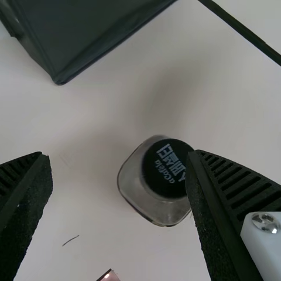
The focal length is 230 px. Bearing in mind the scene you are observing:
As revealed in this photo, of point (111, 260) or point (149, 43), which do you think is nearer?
point (111, 260)

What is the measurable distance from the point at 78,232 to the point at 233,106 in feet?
0.897

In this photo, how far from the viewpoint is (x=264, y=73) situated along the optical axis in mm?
352

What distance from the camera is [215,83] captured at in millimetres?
345

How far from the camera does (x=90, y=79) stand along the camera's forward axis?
0.342m

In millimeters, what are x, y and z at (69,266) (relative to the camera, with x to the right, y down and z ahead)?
(-85, 151, 272)

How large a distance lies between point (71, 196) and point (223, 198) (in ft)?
0.811

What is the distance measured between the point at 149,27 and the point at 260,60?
184 mm

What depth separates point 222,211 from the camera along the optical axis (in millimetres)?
81

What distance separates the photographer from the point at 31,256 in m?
0.274

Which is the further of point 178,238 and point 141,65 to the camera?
point 141,65

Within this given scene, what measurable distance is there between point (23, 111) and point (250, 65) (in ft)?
1.149

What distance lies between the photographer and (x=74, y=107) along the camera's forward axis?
1.079 feet

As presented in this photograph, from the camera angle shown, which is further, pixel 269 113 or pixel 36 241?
pixel 269 113

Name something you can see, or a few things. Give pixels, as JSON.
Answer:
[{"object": "bottle", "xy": [148, 205]}]

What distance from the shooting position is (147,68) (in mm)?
350

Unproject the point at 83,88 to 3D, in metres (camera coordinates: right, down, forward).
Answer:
(-0.085, -0.078, 0.338)

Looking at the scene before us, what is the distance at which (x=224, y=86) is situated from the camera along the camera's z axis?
344 mm
